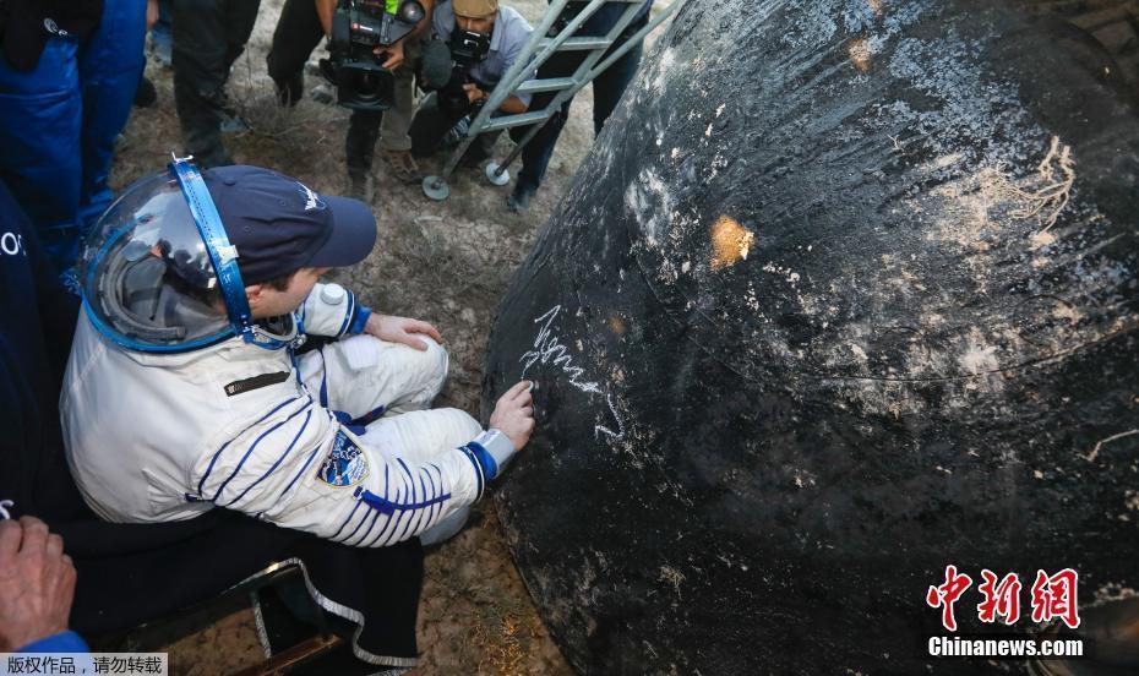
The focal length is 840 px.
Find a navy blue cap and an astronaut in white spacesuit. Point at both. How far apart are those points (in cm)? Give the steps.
Navy blue cap: pixel (287, 223), depth ≈ 125.7 cm
Astronaut in white spacesuit: pixel (245, 381), depth ≈ 127.6 cm
Offset across the image ≈ 24.6 cm
Depth offset = 127.6 - 125.7 = 1.9 cm
Distance = √(offset across the image² + depth offset²) = √(24.6² + 1.9²) = 24.7 cm
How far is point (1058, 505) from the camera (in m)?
1.094
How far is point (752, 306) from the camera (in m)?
1.278
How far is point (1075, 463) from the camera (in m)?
1.074
